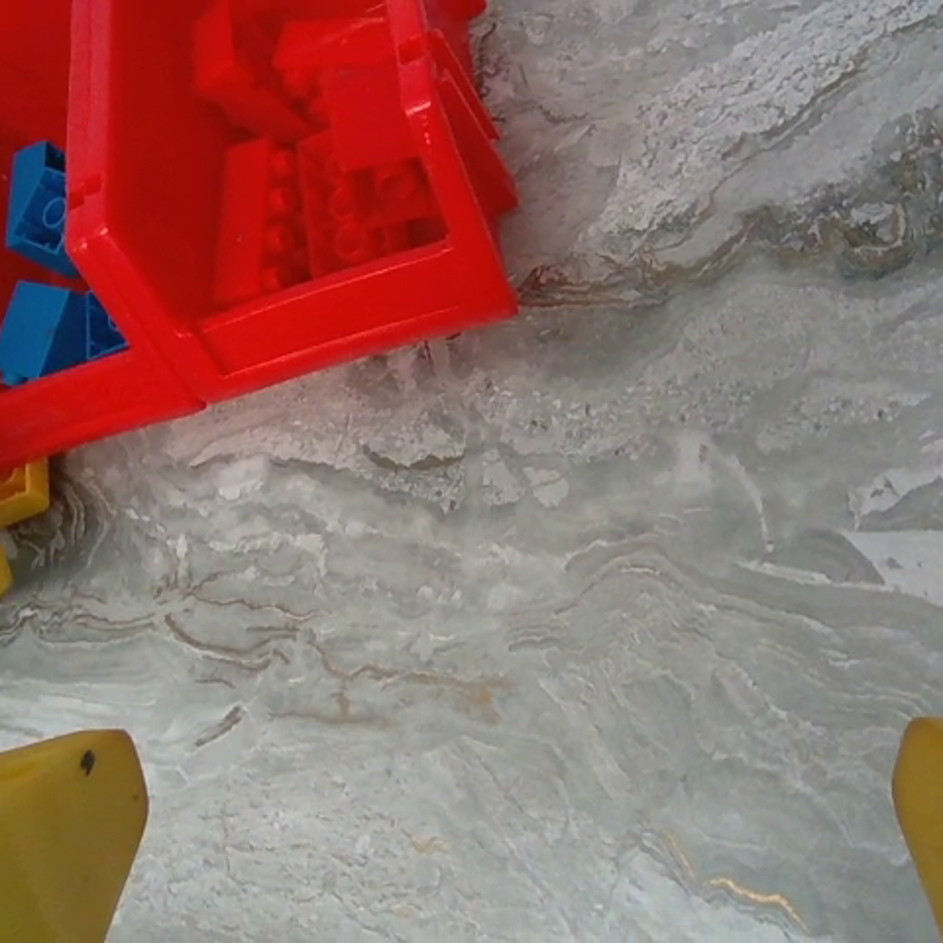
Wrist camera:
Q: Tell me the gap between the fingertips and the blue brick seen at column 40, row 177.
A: 34.0cm
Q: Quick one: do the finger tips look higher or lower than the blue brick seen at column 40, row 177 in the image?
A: lower
